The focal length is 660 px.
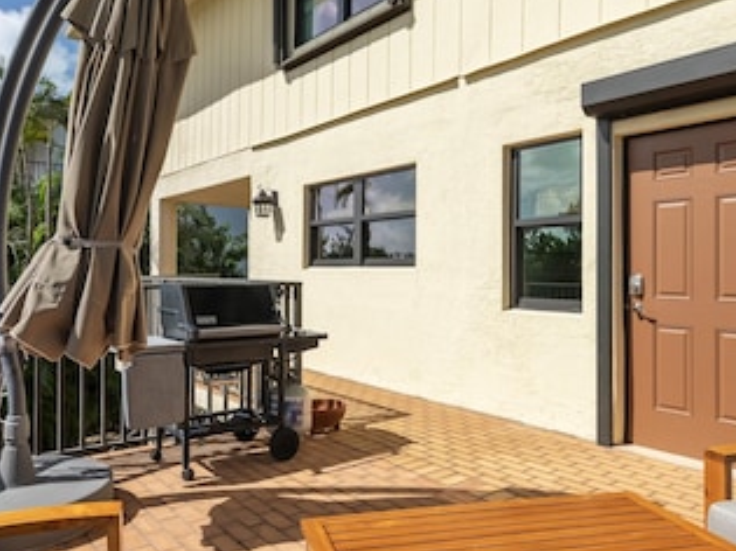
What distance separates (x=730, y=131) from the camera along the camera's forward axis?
418 cm

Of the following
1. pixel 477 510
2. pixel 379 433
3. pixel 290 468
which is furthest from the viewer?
pixel 379 433

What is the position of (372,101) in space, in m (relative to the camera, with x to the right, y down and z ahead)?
(0.03, -1.76, 6.75)

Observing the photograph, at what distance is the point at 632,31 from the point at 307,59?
160 inches

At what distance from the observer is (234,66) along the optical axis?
9.25m

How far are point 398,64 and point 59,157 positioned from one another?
13557 mm

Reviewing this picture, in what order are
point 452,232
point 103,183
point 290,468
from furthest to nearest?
point 452,232 > point 290,468 > point 103,183

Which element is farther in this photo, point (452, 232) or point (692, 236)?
point (452, 232)

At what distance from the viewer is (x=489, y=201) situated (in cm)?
559

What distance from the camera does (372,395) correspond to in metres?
6.45

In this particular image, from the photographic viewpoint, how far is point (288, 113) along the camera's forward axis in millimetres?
8047

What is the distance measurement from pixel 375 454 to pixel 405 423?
917 millimetres

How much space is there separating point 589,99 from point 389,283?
2726 mm

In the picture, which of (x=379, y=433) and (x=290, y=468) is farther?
(x=379, y=433)

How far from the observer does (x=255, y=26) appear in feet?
28.9

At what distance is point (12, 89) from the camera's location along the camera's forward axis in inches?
123

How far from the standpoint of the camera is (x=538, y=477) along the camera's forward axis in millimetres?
3899

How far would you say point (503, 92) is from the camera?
216 inches

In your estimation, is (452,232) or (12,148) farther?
(452,232)

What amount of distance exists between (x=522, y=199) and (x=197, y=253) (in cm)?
1111

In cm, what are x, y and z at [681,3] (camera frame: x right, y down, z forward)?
(199, -173, 436)

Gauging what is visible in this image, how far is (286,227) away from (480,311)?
3329 millimetres

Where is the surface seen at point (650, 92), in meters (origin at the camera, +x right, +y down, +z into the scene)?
(1.80, -1.17, 4.36)
